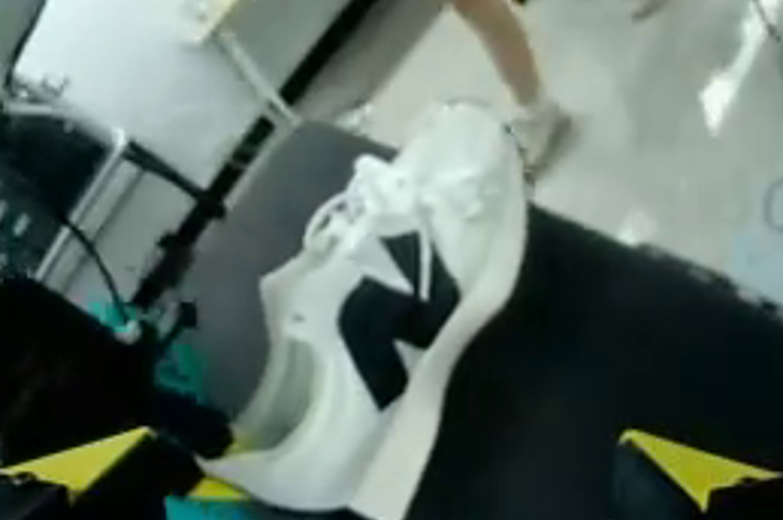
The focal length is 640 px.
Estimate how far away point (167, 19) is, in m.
2.968
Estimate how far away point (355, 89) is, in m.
3.018
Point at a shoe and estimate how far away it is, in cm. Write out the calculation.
Position in the image: (406, 264)
Edges: (288, 265), (465, 349)
Size in pixels = √((465 − 288)² + (349 − 265)²) = 196 px
Real size ≈ 11.7 cm
Depth = focal length × real size / size in pixels = 640 × 11.7 / 196 = 38.2 cm
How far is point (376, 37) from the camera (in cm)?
318.2
